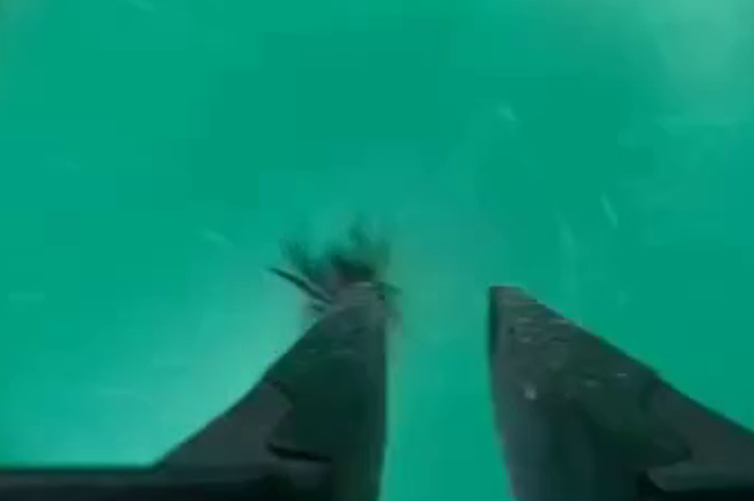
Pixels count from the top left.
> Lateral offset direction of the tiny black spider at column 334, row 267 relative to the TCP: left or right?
left
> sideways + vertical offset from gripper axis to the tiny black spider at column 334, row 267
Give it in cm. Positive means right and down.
[-1.9, 2.0]
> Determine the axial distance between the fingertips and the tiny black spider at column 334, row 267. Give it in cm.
5.9
